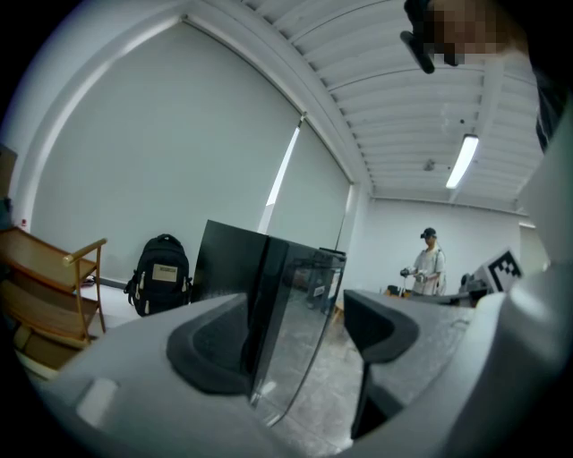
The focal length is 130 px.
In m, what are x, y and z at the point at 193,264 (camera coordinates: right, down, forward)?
(-0.699, 0.258, 0.830)

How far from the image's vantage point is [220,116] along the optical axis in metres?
0.79

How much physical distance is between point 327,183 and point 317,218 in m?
0.58

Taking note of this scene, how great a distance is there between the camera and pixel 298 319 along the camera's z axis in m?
0.27

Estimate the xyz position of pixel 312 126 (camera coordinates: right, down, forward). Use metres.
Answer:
(0.283, -1.359, 1.545)

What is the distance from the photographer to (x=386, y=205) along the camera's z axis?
301.5cm

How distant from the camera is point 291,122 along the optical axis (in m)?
1.30

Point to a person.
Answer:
(432, 265)

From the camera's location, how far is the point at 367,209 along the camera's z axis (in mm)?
3133

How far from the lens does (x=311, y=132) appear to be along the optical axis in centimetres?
156.1

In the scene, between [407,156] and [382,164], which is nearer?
[407,156]

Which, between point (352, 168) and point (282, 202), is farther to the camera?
point (352, 168)

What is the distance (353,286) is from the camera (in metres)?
3.00

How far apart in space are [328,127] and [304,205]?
1.16 metres

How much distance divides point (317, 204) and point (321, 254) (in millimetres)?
1609

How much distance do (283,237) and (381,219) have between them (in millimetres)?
2832

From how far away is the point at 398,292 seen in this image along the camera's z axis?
2.34m

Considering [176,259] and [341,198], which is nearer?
[176,259]
